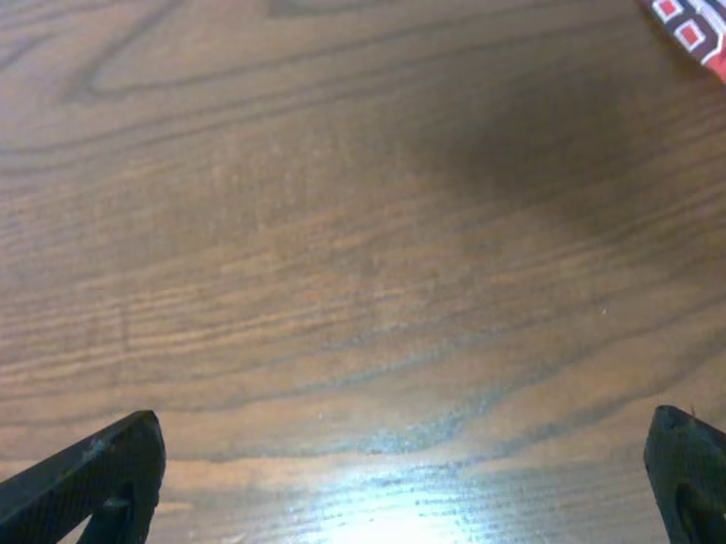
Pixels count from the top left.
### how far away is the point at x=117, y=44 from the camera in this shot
About 11.9 in

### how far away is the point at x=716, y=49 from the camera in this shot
About 7.5 in

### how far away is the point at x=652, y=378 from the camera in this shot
About 7.8 in

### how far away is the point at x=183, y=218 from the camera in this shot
About 10.8 in

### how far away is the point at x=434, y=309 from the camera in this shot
About 9.0 in

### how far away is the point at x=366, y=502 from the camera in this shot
About 9.0 in

